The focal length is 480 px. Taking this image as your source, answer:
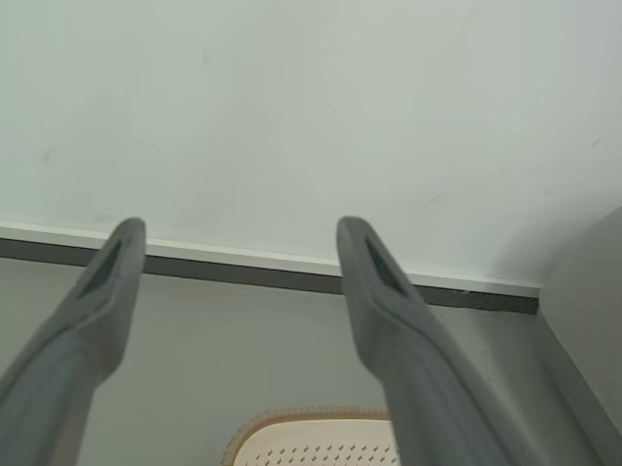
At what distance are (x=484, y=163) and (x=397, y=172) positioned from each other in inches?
5.31

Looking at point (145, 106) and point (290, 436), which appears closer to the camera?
point (290, 436)

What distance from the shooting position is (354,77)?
0.657 meters

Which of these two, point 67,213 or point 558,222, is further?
point 558,222

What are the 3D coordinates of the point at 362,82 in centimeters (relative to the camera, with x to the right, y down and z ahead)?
(6.9, -20.7, 66.3)

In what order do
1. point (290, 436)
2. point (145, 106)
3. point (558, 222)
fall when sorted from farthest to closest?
point (558, 222)
point (145, 106)
point (290, 436)

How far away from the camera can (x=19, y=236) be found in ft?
2.227

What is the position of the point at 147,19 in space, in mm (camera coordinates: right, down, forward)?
(-202, -269, 564)

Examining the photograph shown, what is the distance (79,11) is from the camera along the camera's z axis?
0.542m

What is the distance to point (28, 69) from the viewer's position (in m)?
0.565

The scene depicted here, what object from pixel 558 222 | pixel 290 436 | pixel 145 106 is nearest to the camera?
pixel 290 436

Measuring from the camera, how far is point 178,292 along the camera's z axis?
2.512ft

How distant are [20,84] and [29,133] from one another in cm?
7.0

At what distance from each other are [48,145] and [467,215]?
65.7cm

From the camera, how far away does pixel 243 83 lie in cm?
63.1

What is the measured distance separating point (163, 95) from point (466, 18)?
1.341ft

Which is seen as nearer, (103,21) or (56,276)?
(103,21)

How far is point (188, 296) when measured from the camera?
76.5cm

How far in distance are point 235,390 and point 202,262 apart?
0.734 feet

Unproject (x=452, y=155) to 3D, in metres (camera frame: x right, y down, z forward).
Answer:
(0.210, -0.118, 0.753)

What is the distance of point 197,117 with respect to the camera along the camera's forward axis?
25.37 inches

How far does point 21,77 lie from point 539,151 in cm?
75.7

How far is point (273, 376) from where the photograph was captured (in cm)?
69.3
